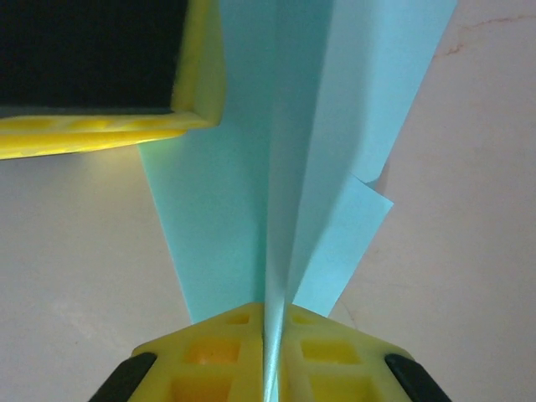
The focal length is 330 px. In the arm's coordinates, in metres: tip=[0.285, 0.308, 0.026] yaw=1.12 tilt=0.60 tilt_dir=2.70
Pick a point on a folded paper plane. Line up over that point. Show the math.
Folded paper plane: at (234, 218)
Where the gripper would land: (271, 309)
Offset right in the picture ≈ -0.012 m
Offset up in the picture ≈ 0.030 m
Picture right, in the arm's axes = (cos(yaw), sin(yaw)) = (cos(1.12), sin(1.12)) = (0.436, 0.900)
Picture up, in the arm's axes = (-sin(yaw), cos(yaw)) = (-0.900, 0.436)
Move = offset right × picture right + offset up × picture up = -0.012 × (0.436, 0.900) + 0.030 × (-0.900, 0.436) = (-0.032, 0.002) m
Target = tip + move = (0.285, 0.308) + (-0.032, 0.002) = (0.253, 0.310) m
Length of the move = √((-0.032)² + 0.002²) = 0.032 m
Lined up already (within 0.02 m)? 0.032 ≥ 0.02, so no
